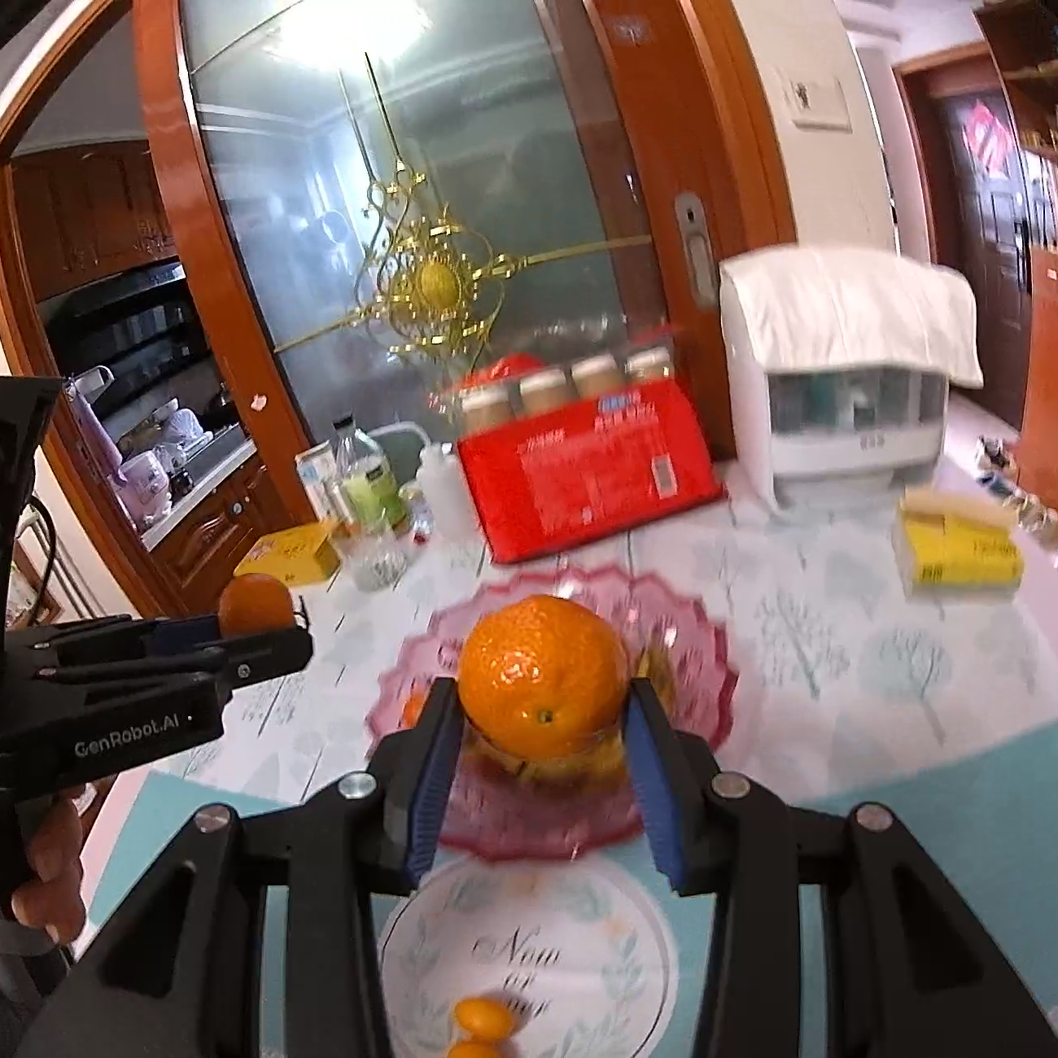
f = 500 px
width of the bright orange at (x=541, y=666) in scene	4 cm
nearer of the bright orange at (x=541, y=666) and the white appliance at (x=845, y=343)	The bright orange
